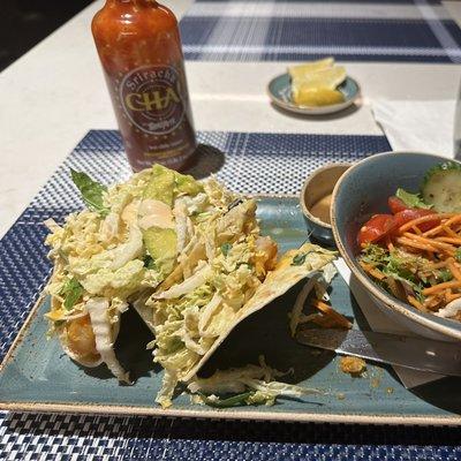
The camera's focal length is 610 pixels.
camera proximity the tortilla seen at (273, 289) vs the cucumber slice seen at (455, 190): the tortilla
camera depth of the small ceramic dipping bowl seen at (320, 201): 17.5in
